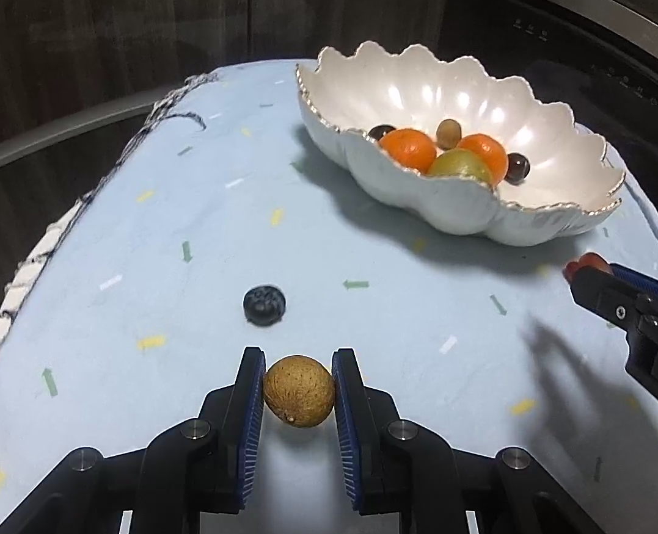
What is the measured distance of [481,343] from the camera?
0.20 m

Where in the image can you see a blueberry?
(263, 303)

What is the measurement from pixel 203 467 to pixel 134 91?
1.871 feet

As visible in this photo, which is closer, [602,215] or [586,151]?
[602,215]

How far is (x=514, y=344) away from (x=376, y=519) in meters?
0.13

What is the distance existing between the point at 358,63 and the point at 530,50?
15.85 inches

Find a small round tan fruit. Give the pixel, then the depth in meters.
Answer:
(299, 391), 0.102 meters

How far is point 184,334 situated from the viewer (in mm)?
178

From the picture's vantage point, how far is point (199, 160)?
0.28m

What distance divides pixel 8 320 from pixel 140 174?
0.15 meters

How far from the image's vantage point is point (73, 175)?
48.7cm

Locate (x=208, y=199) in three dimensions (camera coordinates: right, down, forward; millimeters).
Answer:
(-84, -47, 249)

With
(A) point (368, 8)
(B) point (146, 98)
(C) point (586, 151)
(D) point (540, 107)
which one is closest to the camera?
(C) point (586, 151)

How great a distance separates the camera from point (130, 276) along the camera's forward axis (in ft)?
0.64

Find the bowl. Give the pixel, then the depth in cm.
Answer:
[535,105], 33.2 cm

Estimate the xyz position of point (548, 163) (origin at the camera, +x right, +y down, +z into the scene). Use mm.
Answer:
(220, -101, 316)

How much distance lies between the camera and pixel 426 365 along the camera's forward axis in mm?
184

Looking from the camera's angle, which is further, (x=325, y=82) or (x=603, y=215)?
(x=325, y=82)

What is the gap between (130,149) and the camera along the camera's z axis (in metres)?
0.29

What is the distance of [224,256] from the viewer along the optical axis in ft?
0.71
